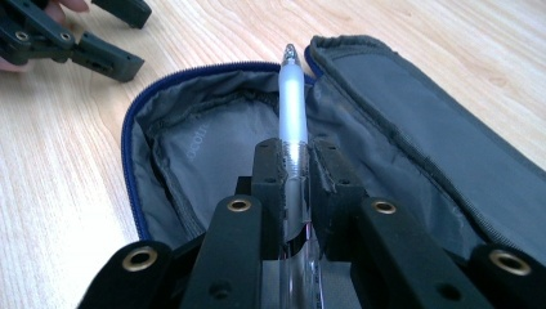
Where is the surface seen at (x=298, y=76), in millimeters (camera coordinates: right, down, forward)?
(12, -36, 131)

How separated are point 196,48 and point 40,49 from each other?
107mm

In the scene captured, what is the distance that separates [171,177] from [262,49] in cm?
14.0

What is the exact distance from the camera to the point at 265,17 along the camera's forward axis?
0.27 meters

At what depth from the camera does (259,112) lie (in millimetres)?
197

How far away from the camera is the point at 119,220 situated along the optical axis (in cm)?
16.0

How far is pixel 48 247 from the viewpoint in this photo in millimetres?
150

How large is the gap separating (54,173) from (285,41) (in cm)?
20.0

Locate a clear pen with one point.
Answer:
[292,102]

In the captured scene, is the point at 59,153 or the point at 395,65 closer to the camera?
the point at 59,153

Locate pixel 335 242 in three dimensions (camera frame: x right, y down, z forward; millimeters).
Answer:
(18, 25, 79)

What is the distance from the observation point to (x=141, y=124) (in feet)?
0.50

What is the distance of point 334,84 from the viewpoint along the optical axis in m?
0.18

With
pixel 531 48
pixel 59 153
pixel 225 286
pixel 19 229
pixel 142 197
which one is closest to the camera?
pixel 225 286

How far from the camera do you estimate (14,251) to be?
0.15 m

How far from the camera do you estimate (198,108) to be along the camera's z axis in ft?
0.61

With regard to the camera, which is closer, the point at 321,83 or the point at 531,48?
the point at 321,83

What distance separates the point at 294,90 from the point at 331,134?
0.224 ft
